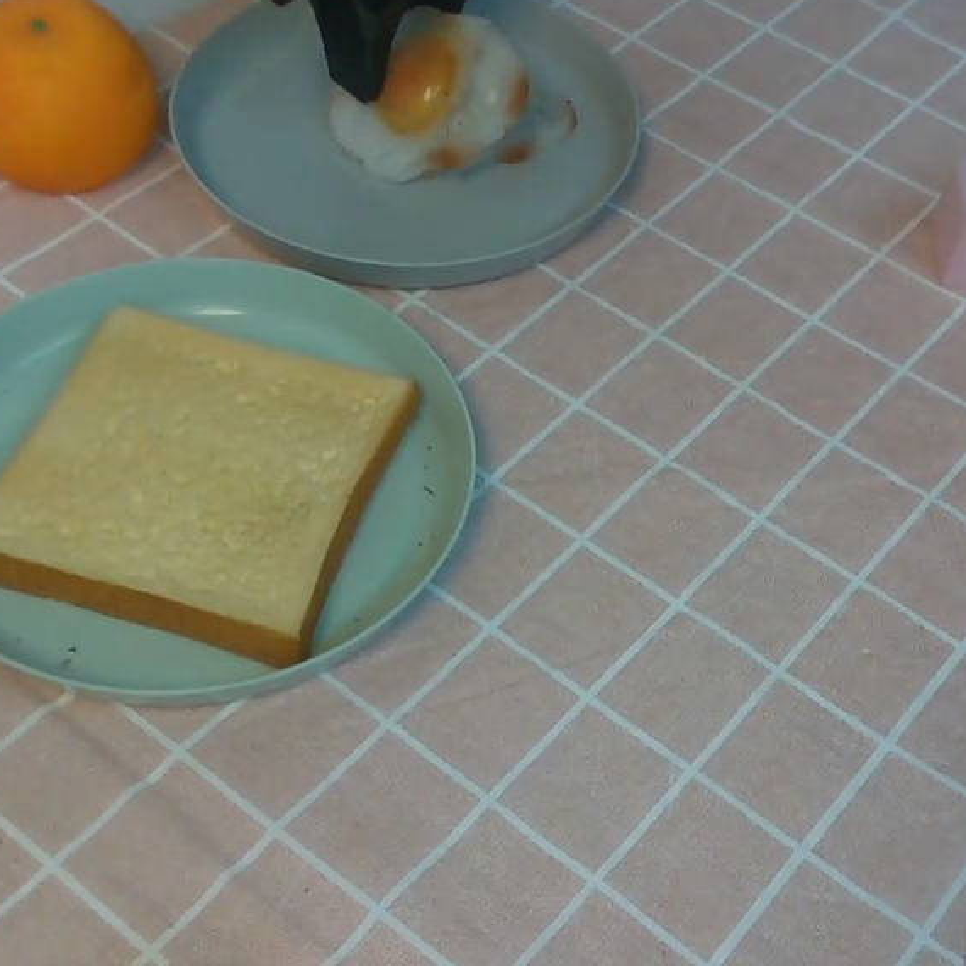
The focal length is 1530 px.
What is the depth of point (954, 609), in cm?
50.5
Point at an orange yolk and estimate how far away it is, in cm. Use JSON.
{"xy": [412, 104], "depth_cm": 59.2}
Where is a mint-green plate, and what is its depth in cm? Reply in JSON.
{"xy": [261, 302], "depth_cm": 55.8}
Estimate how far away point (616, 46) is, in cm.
68.2
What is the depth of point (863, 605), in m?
0.50
